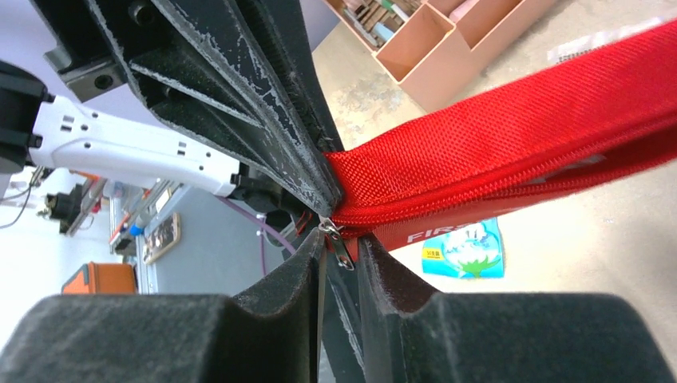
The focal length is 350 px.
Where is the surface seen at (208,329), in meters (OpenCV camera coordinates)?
(-0.013, 0.013, 0.033)

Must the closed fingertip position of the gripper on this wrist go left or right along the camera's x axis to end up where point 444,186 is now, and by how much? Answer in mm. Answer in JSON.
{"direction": "right", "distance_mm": 31}

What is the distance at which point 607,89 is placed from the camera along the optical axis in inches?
3.99

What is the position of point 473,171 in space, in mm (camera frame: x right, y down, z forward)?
(37, -7, 101)

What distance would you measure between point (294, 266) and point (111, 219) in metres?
1.31

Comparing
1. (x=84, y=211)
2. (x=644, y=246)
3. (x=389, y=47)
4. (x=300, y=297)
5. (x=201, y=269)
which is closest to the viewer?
(x=300, y=297)

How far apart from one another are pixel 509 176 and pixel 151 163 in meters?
0.38

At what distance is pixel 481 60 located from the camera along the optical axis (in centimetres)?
41.2

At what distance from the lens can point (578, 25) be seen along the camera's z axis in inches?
14.52

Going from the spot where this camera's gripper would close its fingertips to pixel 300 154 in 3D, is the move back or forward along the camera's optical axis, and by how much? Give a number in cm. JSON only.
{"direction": "back", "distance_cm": 4.7}

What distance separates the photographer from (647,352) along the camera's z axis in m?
0.03

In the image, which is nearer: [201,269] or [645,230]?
[645,230]

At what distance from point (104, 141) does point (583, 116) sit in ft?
1.34

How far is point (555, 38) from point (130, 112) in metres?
0.67

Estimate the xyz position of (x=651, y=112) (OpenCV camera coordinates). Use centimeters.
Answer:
(9.4, -2.6, 10.5)

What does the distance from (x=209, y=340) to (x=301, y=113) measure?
8.2 centimetres

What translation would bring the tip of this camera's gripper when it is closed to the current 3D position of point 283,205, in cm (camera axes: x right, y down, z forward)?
(-8.8, -0.3, 35.8)

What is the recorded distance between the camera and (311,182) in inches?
4.22

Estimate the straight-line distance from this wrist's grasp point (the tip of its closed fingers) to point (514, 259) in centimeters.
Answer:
27.3

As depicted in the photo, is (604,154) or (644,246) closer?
(604,154)

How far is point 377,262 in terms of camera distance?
10.0cm

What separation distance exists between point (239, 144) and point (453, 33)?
1.057 ft

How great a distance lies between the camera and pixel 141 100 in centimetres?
12.4

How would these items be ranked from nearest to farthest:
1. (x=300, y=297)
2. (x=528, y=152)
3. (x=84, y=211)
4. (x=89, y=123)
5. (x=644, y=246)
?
(x=300, y=297) → (x=528, y=152) → (x=644, y=246) → (x=89, y=123) → (x=84, y=211)

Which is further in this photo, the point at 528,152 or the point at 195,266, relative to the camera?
the point at 195,266

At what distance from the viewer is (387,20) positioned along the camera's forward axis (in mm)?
518

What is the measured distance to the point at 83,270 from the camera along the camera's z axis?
119.7 centimetres
